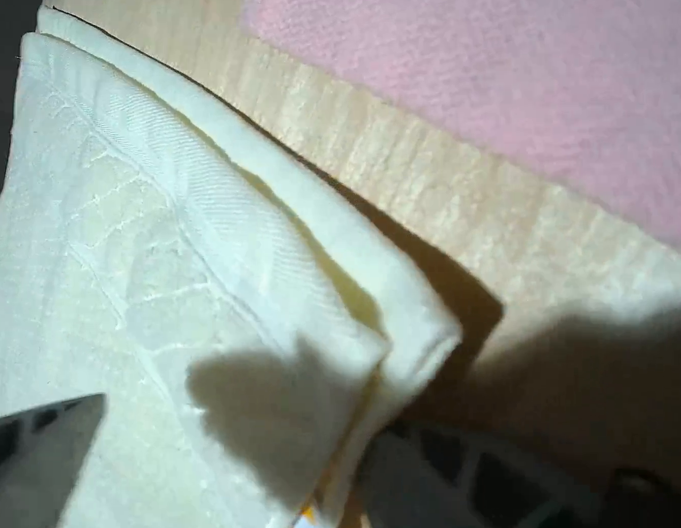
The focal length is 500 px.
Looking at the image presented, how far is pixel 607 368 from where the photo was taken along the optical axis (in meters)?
0.084

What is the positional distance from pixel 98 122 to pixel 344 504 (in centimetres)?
17.2

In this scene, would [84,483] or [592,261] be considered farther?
[84,483]

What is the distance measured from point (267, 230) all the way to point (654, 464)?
90 millimetres

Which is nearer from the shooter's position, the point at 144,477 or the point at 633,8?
the point at 633,8

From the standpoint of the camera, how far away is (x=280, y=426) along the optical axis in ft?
0.390

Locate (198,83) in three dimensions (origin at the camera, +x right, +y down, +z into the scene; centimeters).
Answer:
(-4.5, -6.1, 15.8)

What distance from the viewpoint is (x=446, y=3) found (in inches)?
3.85

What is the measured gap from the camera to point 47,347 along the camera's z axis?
0.735 ft

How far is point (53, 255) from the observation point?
222 mm

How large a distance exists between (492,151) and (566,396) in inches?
1.73

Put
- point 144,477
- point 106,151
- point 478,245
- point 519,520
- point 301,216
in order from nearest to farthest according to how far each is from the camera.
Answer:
point 519,520 < point 478,245 < point 301,216 < point 144,477 < point 106,151

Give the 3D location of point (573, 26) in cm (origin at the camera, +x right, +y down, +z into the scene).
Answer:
(3.9, -3.9, 8.3)

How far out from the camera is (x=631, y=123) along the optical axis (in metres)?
0.078

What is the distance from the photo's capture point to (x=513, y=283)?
0.308 ft

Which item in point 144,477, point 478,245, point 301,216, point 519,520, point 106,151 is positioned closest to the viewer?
point 519,520

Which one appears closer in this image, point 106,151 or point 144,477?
point 144,477

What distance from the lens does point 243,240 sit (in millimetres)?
128

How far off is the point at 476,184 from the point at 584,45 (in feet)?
0.097

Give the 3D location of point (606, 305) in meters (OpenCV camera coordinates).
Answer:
(0.043, 0.007, 0.084)

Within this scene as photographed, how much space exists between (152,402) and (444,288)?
0.106 m

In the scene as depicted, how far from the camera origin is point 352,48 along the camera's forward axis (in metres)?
0.114
